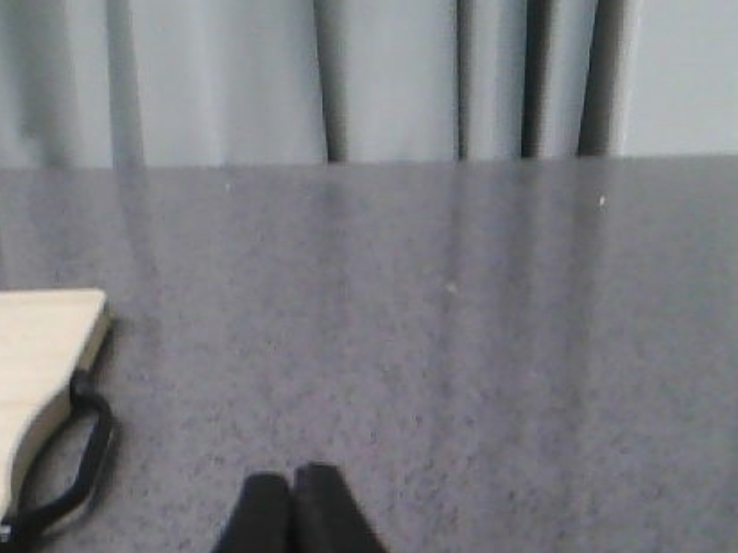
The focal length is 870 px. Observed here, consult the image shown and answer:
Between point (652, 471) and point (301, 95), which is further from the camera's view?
point (301, 95)

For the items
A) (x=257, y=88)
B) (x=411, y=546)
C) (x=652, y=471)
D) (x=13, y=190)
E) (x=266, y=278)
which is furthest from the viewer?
(x=257, y=88)

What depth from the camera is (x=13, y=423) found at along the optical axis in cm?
32.2

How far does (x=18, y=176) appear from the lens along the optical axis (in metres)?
0.711

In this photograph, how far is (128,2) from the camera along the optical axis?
2.365 ft

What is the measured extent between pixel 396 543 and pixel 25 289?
296mm

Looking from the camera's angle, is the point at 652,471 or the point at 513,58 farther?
the point at 513,58

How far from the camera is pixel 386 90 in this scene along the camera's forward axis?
730mm

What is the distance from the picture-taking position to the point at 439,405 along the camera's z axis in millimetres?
372

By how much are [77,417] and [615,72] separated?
0.542m

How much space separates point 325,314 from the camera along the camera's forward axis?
458 millimetres

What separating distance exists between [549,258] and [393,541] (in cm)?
27.7

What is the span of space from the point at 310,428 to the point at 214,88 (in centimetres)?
43.6

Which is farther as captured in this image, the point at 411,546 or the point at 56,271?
the point at 56,271

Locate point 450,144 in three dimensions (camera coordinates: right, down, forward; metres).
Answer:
(0.068, -0.111, 0.744)

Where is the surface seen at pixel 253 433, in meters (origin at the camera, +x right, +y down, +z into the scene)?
(-0.046, 0.064, 0.349)

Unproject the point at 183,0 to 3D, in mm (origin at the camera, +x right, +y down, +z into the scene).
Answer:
(-151, -224, 710)

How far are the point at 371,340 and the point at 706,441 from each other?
0.505ft

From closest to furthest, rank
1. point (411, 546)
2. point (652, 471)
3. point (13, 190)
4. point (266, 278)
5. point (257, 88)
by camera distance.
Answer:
point (411, 546) < point (652, 471) < point (266, 278) < point (13, 190) < point (257, 88)

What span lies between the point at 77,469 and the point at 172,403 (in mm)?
57

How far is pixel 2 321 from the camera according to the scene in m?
0.404

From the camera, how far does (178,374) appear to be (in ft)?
1.295

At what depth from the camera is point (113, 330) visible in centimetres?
43.9
